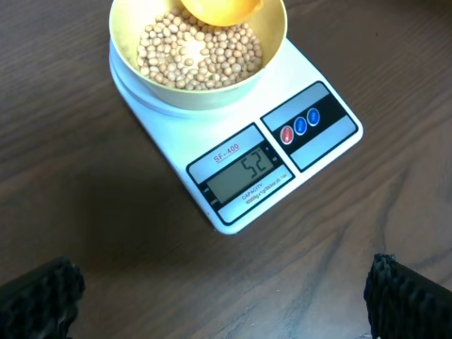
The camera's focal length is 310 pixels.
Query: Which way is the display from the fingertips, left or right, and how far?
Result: right 2cm
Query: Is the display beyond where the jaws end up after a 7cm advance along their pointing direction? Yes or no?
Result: yes
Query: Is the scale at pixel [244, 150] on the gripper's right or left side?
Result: right
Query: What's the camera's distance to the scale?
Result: 24cm
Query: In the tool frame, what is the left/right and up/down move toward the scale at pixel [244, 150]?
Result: right 1cm, down 2cm
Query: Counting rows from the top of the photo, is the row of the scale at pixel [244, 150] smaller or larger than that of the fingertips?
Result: smaller
